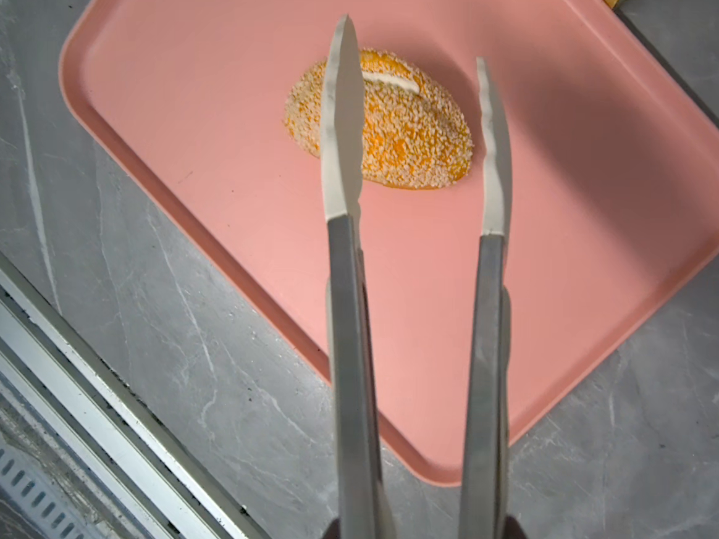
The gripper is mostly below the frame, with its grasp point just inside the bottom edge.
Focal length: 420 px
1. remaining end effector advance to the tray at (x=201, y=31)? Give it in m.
0.26 m.
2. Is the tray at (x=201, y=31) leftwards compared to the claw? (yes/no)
Yes.
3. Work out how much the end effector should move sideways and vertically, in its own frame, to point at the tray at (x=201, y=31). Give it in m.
0.14 m left, then 0.11 m up.
